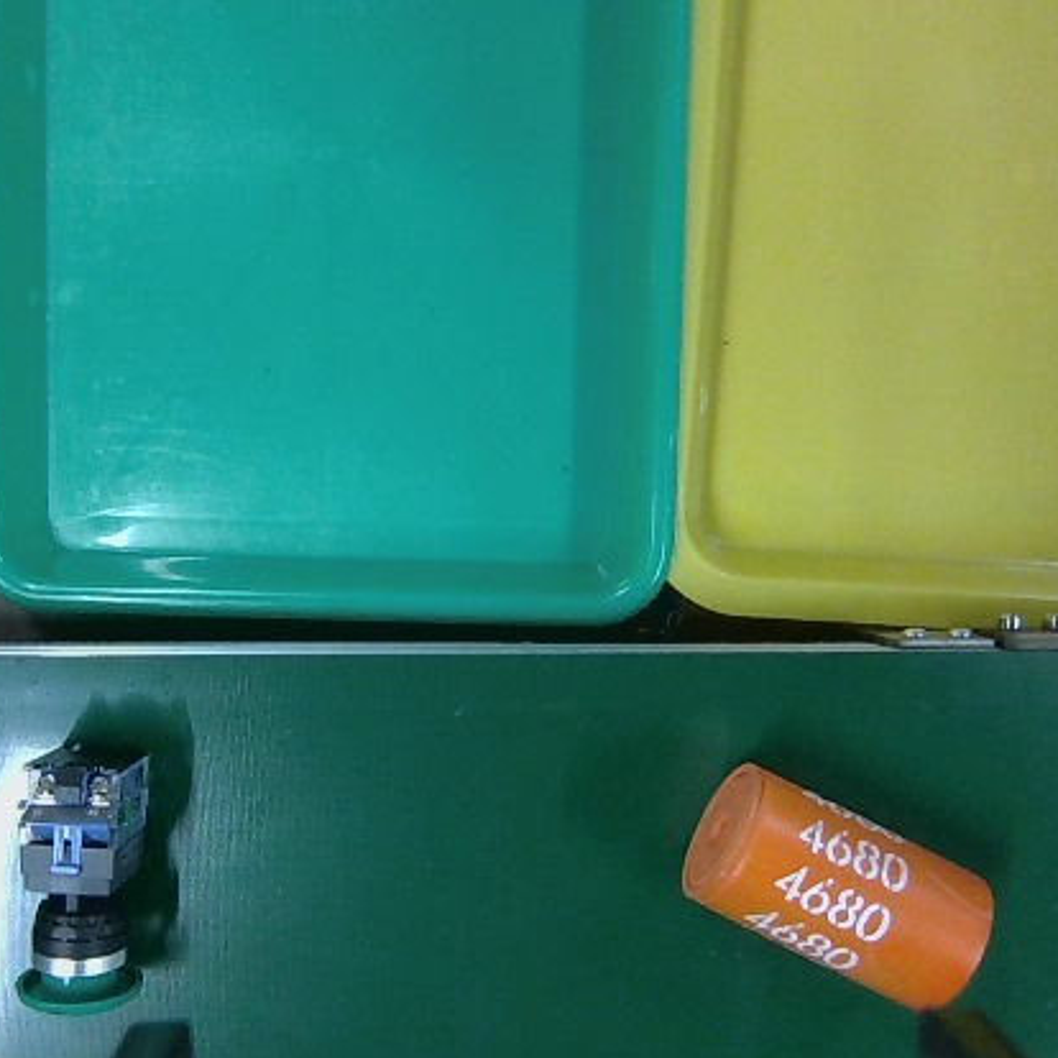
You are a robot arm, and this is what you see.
1. Need the orange cylinder at (788,862)'s length.
3.5 inches
2. Determine the physical width of the orange cylinder at (788,862).
1.8 inches
